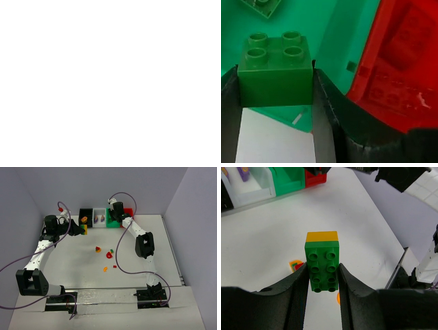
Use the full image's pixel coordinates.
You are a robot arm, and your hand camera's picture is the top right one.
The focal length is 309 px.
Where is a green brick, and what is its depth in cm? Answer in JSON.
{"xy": [275, 63], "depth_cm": 13.4}
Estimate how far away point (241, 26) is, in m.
0.278
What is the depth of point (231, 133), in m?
0.117
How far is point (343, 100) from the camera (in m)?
0.102
